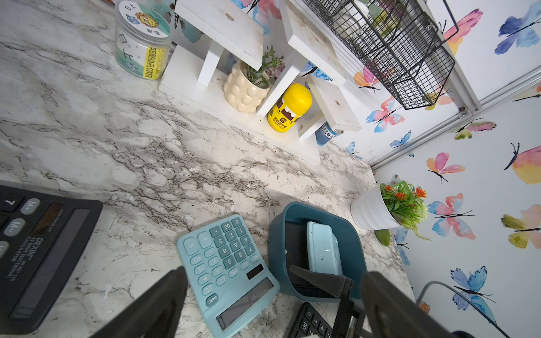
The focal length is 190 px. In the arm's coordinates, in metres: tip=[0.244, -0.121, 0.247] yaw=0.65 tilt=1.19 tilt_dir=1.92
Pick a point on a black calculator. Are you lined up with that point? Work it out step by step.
Black calculator: pixel (48, 224)
Spot straight below the gripper: (167, 303)
Error right in the picture ≈ -0.143 m
Error up in the picture ≈ 0.063 m
Picture right, in the arm's axes = (cos(yaw), sin(yaw)) = (cos(0.65), sin(0.65)) = (0.796, 0.605)
Picture up, in the arm's axes = (-sin(yaw), cos(yaw)) = (-0.605, 0.796)
Move = error right × picture right + error up × picture up = -0.143 × (0.796, 0.605) + 0.063 × (-0.605, 0.796) = (-0.152, -0.036) m
Target = tip + move = (0.244, -0.121) + (-0.152, -0.036) = (0.092, -0.157) m
Length of the move = √((-0.152)² + (-0.036)²) = 0.156 m
Lined up (within 0.02 m)? 0.156 ≥ 0.02, so no
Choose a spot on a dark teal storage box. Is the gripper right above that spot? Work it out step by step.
Dark teal storage box: pixel (297, 213)
Spot straight below the gripper: (167, 303)
Error right in the picture ≈ 0.207 m
Error up in the picture ≈ 0.160 m
Picture right, in the arm's axes = (cos(yaw), sin(yaw)) = (cos(0.65), sin(0.65)) = (0.796, 0.605)
Picture up, in the arm's axes = (-sin(yaw), cos(yaw)) = (-0.605, 0.796)
Move = error right × picture right + error up × picture up = 0.207 × (0.796, 0.605) + 0.160 × (-0.605, 0.796) = (0.068, 0.253) m
Target = tip + move = (0.244, -0.121) + (0.068, 0.253) = (0.312, 0.132) m
Length of the move = √(0.068² + 0.253²) = 0.262 m
Lined up (within 0.02 m)? 0.262 ≥ 0.02, so no
